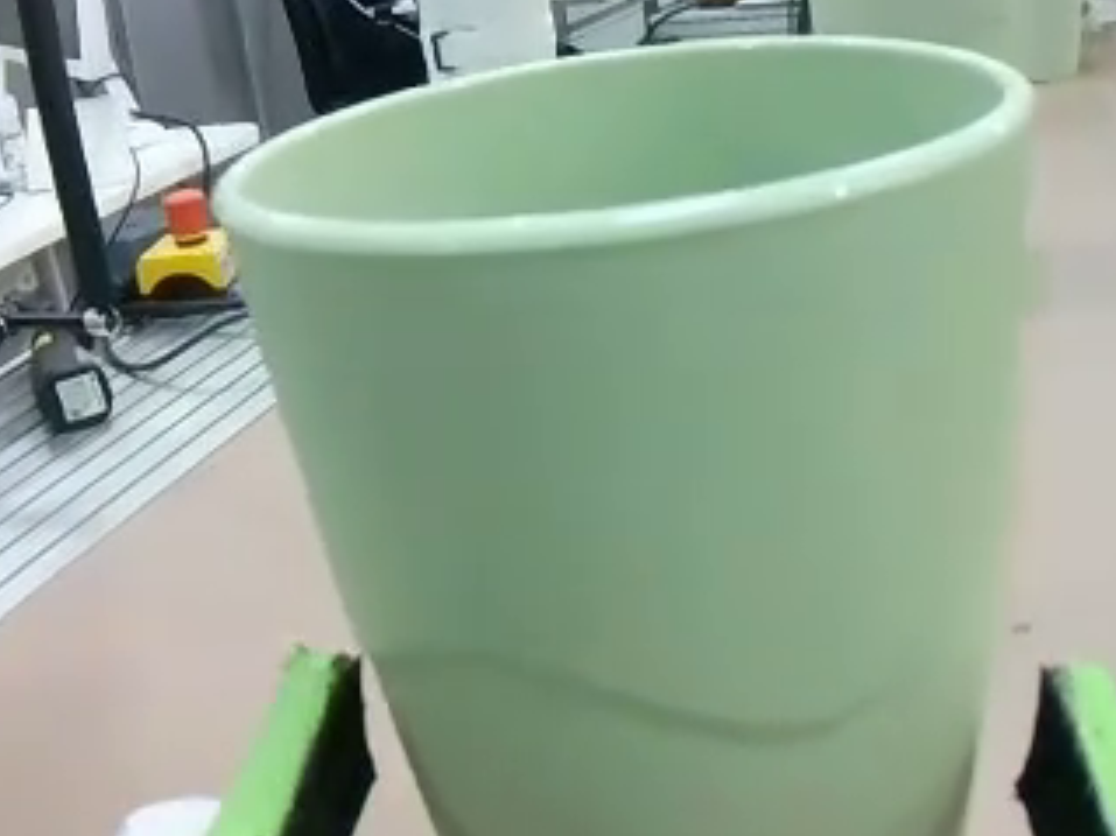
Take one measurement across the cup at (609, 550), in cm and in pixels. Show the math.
Physical size: about 7.6 cm
Edge pixels: (319, 534), (1007, 573)
Size in the image = sqrt((1007 - 319)^2 + (573 - 534)^2) = 689 px
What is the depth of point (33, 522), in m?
0.73
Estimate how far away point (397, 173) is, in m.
0.16
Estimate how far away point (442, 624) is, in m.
0.12
